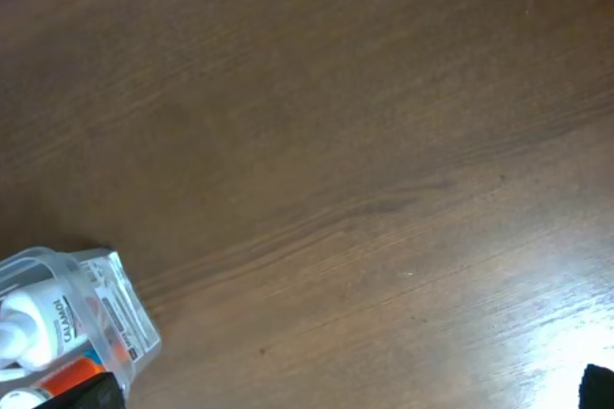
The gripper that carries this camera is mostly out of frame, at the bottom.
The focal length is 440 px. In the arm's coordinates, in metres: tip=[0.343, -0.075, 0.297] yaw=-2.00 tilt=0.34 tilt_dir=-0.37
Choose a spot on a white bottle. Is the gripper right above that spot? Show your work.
White bottle: pixel (34, 333)
Spot straight below the gripper: (343, 244)
Error right in the picture ≈ -0.217 m
Error up in the picture ≈ -0.053 m
Picture right, in the arm's axes = (cos(yaw), sin(yaw)) = (cos(-2.00), sin(-2.00)) = (-0.416, -0.909)
Picture up, in the arm's axes = (-sin(yaw), cos(yaw)) = (0.909, -0.416)
Move = error right · picture right + error up · picture up = -0.217 · (-0.416, -0.909) + (-0.053) · (0.909, -0.416) = (0.042, 0.219) m
Target = tip + move = (0.343, -0.075) + (0.042, 0.219) = (0.385, 0.144) m
Distance to move = √(0.042² + 0.219²) = 0.223 m
Lined up (within 0.02 m)? 0.223 ≥ 0.02, so no
